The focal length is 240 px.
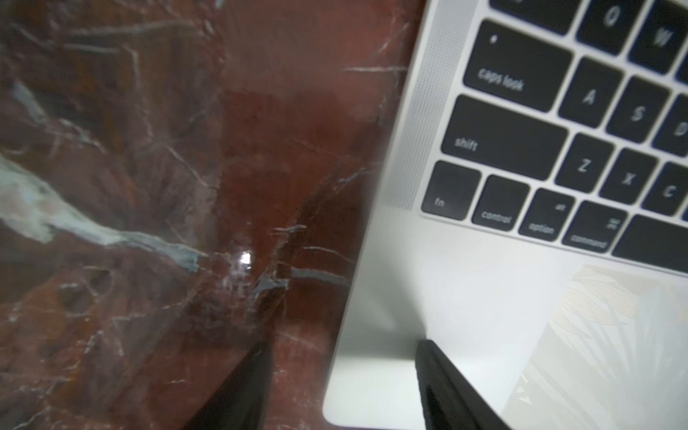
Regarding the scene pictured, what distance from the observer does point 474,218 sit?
8.3 cm

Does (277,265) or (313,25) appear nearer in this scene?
(313,25)

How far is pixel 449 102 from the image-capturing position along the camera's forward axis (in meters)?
0.071

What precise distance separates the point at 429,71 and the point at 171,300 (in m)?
0.115

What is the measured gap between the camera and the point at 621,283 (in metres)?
0.097

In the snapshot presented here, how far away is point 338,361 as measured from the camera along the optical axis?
3.78 inches

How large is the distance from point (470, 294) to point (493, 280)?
0.010 meters

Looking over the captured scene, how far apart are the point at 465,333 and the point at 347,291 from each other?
5.1cm

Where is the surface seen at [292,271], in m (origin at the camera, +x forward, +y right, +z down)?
(0.091, -0.019, 0.021)

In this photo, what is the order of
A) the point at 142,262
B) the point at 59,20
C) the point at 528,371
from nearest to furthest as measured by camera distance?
the point at 59,20
the point at 142,262
the point at 528,371

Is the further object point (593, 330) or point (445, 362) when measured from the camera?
point (593, 330)

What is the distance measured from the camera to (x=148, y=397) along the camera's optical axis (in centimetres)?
10.4

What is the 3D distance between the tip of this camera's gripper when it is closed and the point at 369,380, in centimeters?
1.9

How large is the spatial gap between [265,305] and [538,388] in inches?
5.11

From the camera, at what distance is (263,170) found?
80mm

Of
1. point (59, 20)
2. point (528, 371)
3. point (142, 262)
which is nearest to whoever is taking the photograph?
point (59, 20)

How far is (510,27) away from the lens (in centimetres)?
6.7

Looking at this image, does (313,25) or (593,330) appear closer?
(313,25)

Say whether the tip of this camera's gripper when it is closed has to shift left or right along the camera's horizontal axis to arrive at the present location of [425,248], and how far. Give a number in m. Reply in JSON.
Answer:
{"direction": "right", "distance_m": 0.029}

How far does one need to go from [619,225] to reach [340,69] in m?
0.113

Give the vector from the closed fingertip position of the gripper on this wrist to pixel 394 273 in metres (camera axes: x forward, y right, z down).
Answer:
(-0.008, 0.018, -0.030)

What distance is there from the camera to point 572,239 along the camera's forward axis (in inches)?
3.51

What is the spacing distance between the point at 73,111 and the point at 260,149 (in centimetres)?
5.4

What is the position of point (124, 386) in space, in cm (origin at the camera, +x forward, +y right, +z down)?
(10.1, -9.2, 6.8)

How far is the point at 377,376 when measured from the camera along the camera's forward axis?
3.96 inches

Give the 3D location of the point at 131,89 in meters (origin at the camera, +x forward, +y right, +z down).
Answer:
(0.070, -0.062, -0.034)

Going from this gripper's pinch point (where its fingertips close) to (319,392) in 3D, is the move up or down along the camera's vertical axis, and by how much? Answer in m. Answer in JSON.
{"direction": "down", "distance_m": 0.026}
